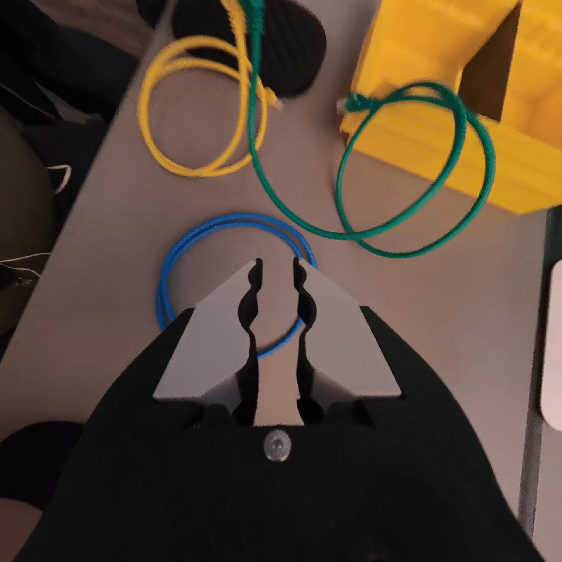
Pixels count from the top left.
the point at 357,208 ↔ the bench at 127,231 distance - 11 inches
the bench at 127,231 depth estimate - 10 inches
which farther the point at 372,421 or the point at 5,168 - The point at 5,168
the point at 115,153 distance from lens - 10 inches
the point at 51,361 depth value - 9 inches
